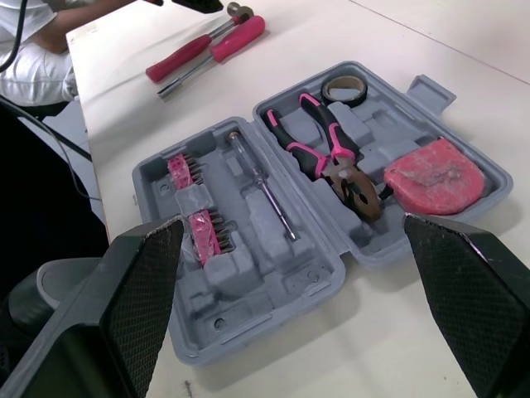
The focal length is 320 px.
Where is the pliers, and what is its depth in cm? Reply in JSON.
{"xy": [352, 186], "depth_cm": 24.2}
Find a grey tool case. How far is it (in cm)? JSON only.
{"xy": [251, 289], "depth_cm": 22.1}
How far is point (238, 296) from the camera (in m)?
0.220
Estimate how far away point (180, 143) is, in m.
0.313
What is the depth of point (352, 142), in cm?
27.0
